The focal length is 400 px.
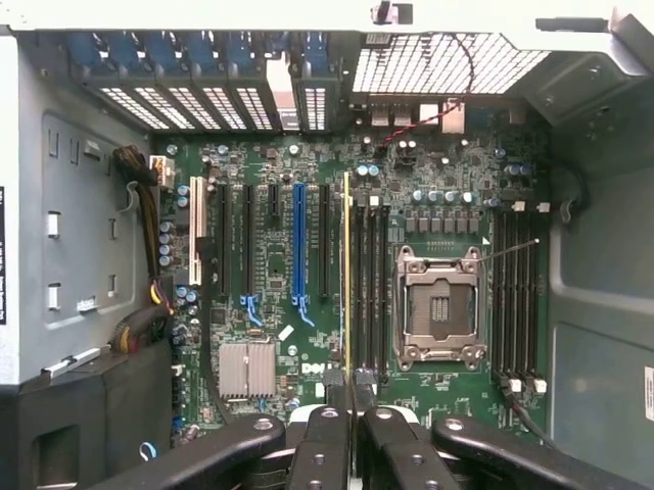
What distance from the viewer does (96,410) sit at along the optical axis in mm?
212

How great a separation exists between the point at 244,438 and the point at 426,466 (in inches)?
1.62

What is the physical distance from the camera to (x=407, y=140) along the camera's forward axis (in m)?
0.33

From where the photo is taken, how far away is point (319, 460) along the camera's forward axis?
83 mm

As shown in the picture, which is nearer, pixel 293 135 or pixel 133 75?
pixel 133 75

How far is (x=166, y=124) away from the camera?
304mm

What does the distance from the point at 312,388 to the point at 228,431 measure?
0.25 m

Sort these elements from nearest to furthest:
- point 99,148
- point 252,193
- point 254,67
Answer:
point 254,67, point 99,148, point 252,193

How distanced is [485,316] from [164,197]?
28.4 cm

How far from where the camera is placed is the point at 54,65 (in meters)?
0.21

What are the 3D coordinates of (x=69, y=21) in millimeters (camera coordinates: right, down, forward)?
(-115, -103, 179)

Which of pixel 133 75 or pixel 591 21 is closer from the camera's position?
pixel 591 21

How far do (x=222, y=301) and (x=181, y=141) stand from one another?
13.6 centimetres

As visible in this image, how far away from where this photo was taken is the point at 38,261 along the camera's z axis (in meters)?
0.20

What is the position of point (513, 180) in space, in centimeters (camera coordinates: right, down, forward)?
(15.6, -5.8, 33.3)

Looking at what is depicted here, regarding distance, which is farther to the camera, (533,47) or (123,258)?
(123,258)

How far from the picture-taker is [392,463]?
8.2 centimetres

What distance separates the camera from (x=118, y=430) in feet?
0.74

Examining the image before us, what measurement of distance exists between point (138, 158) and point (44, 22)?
0.09 meters

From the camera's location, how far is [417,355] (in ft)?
1.07

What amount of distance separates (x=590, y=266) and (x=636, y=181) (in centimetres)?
7.0

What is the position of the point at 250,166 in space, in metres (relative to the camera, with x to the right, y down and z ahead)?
(-0.062, -0.068, 0.331)

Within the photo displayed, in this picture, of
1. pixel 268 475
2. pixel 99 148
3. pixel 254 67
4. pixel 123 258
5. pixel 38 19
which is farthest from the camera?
pixel 123 258
